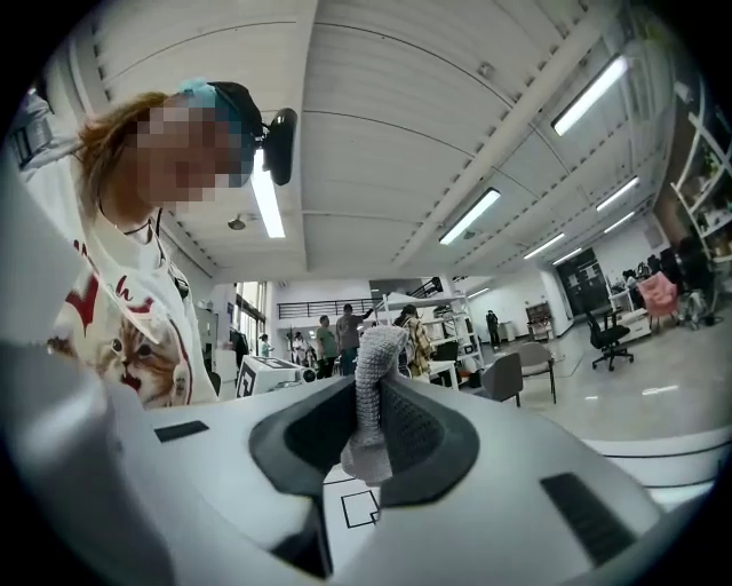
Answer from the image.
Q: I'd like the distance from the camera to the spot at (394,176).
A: 6.0 ft
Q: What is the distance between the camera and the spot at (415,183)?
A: 6.4 ft
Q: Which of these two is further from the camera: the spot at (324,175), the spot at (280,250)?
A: the spot at (280,250)
